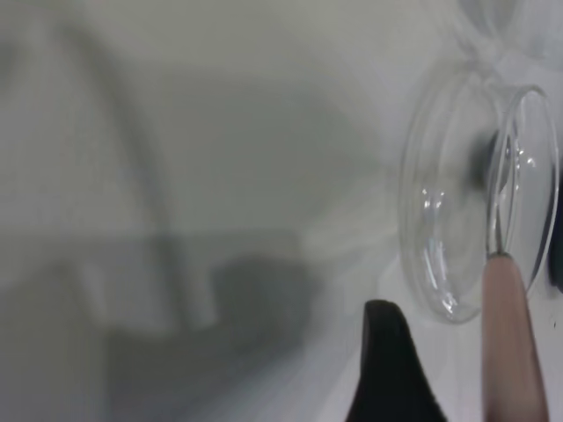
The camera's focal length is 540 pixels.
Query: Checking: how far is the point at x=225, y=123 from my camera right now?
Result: 108 mm
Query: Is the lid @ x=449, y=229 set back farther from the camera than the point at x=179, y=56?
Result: Yes
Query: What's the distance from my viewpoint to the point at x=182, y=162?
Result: 100 mm
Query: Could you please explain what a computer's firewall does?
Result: A firewall monitors network traffic and blocks connections that its rules don't allow.
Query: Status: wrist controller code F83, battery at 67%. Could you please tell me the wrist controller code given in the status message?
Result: F83
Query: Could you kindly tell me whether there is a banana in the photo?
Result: No, there is no banana in view.
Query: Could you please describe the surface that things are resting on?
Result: A plain, pale surface with shadows
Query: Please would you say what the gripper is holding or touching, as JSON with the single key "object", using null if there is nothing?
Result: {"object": "clear round shallow dish or lid"}
